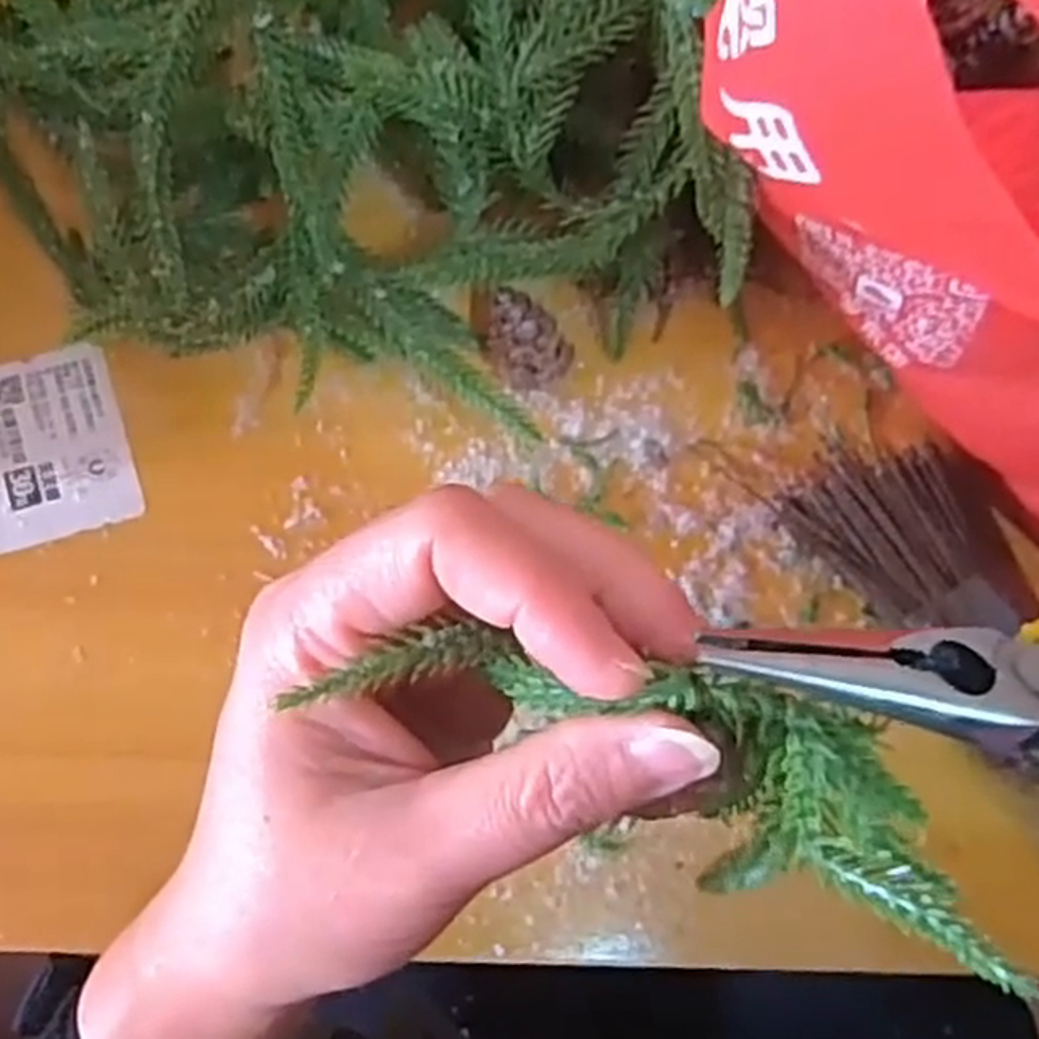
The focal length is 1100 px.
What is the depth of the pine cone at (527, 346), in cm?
34.6
